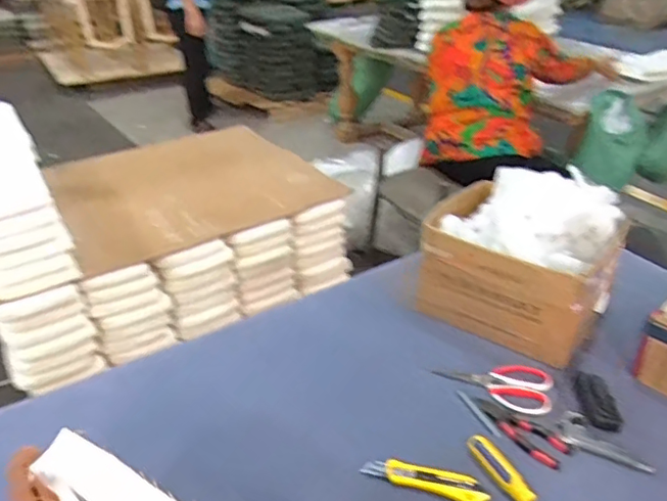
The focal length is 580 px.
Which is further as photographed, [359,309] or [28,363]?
[28,363]

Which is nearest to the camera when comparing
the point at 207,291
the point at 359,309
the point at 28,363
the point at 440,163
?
the point at 359,309

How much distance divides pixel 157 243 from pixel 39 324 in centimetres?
42.2

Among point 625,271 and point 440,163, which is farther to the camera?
point 440,163

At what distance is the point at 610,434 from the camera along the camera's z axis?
845 millimetres

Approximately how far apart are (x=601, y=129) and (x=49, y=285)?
2048 mm

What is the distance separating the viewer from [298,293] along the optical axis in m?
2.127

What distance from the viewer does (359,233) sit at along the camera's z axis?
272.5cm

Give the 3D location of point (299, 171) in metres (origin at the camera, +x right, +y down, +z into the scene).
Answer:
(-0.124, -0.292, 2.126)

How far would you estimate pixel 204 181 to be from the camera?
80.34 inches

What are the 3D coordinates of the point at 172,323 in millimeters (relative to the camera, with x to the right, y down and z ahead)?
(-515, 233, 1858)

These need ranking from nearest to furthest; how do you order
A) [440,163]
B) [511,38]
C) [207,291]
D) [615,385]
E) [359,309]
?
[615,385]
[359,309]
[207,291]
[511,38]
[440,163]

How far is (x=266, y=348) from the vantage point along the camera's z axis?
1006 mm

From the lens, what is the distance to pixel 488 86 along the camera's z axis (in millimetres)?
2167

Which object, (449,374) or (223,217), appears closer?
(449,374)

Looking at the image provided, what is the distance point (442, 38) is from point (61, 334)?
187.5 centimetres

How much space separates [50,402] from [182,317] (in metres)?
1.072

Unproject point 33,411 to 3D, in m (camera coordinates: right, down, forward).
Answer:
(-0.440, 0.236, 0.859)

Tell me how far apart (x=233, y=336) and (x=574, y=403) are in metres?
0.577

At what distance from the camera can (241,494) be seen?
2.641 feet

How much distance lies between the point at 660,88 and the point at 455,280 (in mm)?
1950

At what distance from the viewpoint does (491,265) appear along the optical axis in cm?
95.6

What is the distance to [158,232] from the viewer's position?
1.905 meters
